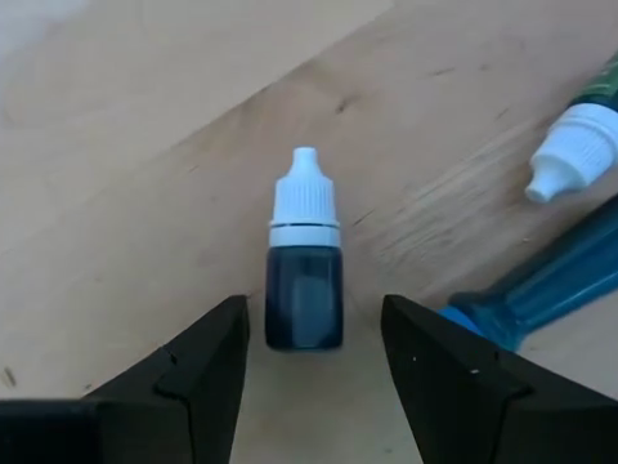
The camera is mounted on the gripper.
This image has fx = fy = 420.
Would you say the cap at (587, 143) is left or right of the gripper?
right
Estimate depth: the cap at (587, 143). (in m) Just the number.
0.097
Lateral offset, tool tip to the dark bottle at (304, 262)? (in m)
0.003 left
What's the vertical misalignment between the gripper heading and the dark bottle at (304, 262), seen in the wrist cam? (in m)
0.017 up
